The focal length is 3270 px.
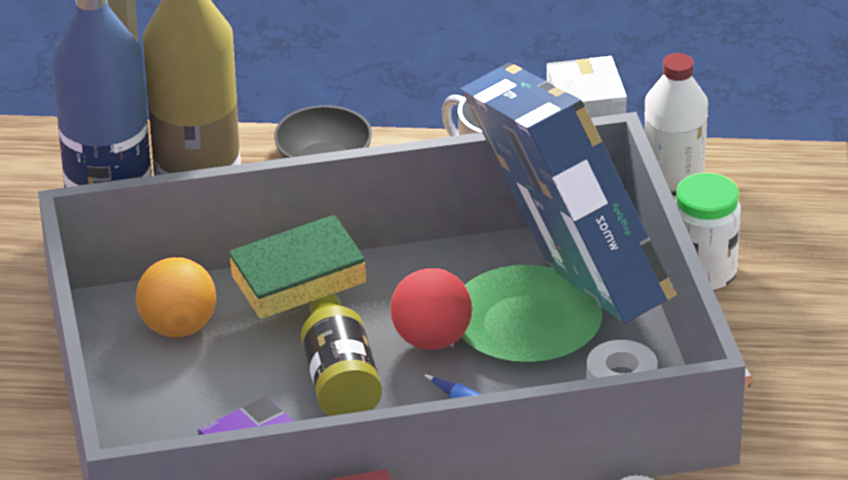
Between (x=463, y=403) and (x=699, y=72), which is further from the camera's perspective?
(x=699, y=72)

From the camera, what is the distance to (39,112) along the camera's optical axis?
14.983 ft

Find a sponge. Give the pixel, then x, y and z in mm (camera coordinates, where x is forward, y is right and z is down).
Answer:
(297, 266), at (3148, -122, 26)

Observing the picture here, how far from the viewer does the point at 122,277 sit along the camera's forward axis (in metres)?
3.252

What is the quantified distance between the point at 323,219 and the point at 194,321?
6.44 inches

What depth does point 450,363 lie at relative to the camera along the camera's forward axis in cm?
315.2

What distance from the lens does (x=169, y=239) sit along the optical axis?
3.235m

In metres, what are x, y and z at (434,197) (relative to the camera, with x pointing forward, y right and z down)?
(3.269, 0.010, -0.043)

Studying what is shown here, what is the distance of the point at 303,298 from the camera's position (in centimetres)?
314.8

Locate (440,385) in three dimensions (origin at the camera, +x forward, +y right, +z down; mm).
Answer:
(3110, 16, 138)

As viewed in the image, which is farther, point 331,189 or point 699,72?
point 699,72

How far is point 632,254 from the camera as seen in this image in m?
2.970

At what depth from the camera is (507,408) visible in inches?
115.60

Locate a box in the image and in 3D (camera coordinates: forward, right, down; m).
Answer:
[569,190], at (2.948, 0.131, -0.045)

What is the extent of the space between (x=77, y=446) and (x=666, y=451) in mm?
550

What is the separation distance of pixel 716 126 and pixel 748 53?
183 millimetres

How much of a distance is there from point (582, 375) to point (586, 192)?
0.827ft

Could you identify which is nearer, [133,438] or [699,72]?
[133,438]

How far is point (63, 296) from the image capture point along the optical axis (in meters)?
3.055
